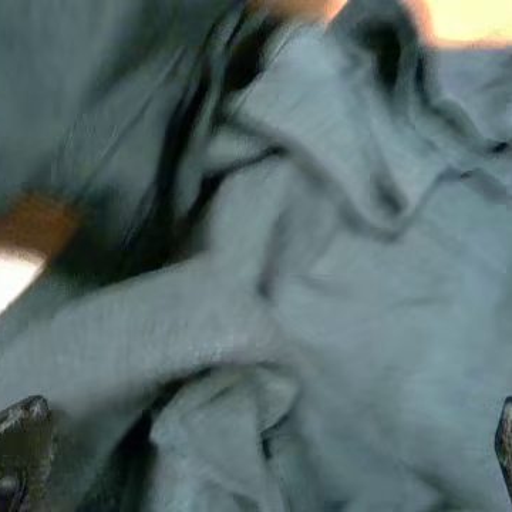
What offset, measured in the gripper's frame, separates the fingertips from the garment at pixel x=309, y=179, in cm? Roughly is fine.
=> 1 centimetre to the right / 2 centimetres up / 12 centimetres forward.
